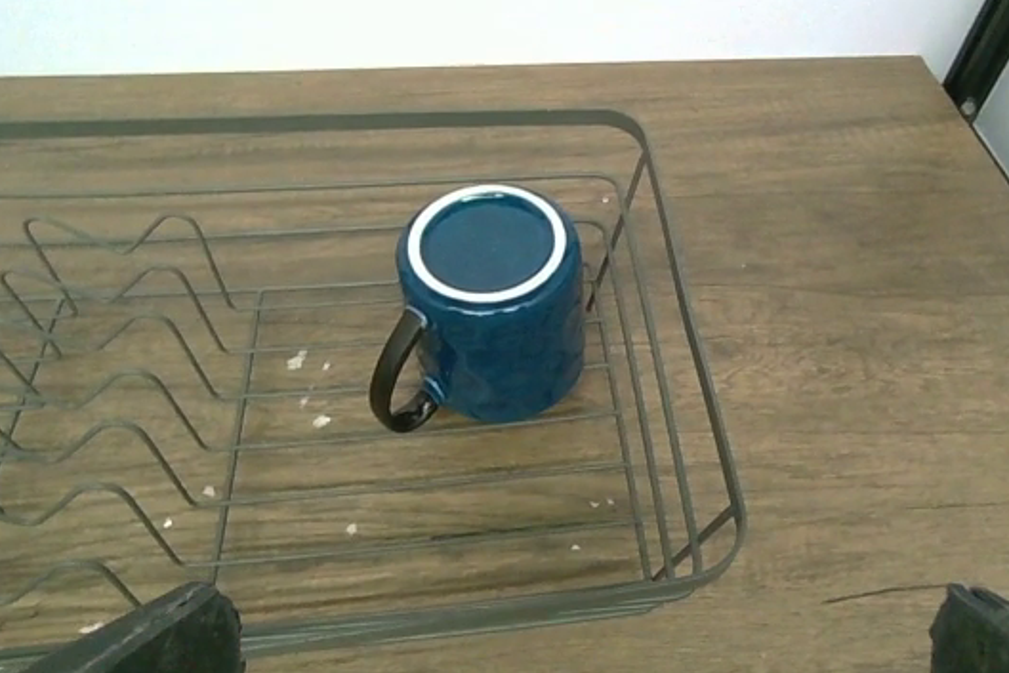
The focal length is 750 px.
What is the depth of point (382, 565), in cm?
35.3
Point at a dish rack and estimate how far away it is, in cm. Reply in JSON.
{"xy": [185, 296], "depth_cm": 44.3}
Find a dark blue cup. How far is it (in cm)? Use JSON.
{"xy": [491, 254], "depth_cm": 33.0}
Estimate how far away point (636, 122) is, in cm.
37.6
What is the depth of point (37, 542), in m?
0.350
